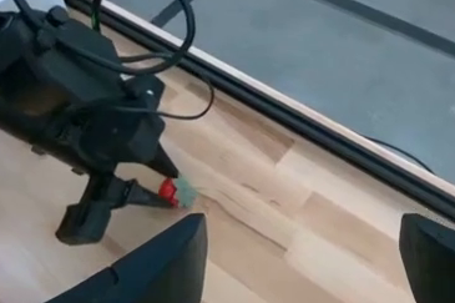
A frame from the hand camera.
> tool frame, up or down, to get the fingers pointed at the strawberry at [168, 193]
down
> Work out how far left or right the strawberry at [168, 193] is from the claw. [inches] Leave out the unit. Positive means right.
-5.1
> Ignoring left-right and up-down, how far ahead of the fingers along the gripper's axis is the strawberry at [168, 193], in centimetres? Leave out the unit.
31.0
